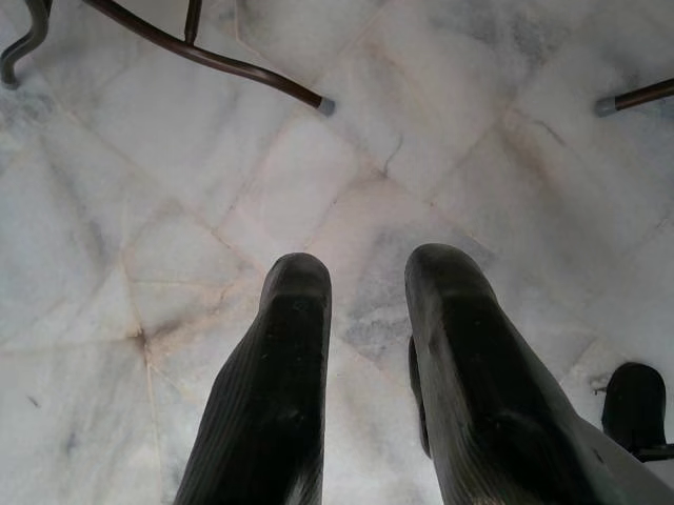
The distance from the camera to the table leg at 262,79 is 0.632 meters.
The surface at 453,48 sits 0.694 meters from the camera.
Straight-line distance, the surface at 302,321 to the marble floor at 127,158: 0.813 meters.
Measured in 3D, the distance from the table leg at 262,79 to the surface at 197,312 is 0.383 meters.
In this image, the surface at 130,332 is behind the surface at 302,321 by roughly 0.656 meters.
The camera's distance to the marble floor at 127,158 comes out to 0.768 meters.
